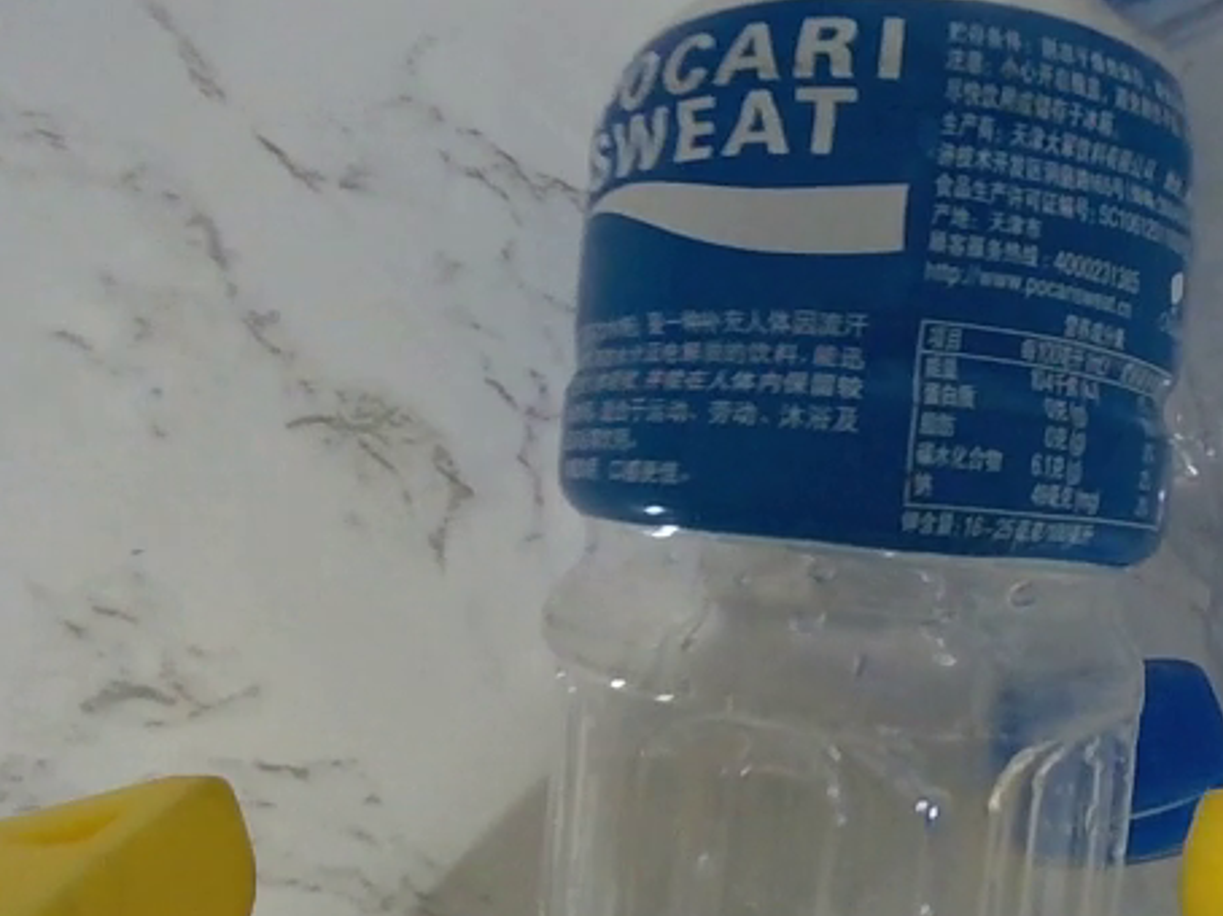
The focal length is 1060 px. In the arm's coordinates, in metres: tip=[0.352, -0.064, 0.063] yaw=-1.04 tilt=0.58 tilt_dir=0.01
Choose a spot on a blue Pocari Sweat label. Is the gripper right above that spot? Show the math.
Blue Pocari Sweat label: pixel (857, 410)
Going straight down, the gripper lands at: (614, 729)
Offset right in the image ≈ 0.008 m
Offset up in the image ≈ 0.038 m
Image right, in the arm's axes = (cos(yaw), sin(yaw)) = (cos(-1.04), sin(-1.04)) = (0.506, -0.862)
Image up, in the arm's axes = (-sin(yaw), cos(yaw)) = (0.862, 0.506)
Move = offset right × image right + offset up × image up = 0.008 × (0.506, -0.862) + 0.038 × (0.862, 0.506) = (0.037, 0.012) m
Target = tip + move = (0.352, -0.064) + (0.037, 0.012) = (0.389, -0.052) m
Length of the move = √(0.037² + 0.012²) = 0.039 m
Lined up (within 0.02 m)? 0.039 ≥ 0.02, so no
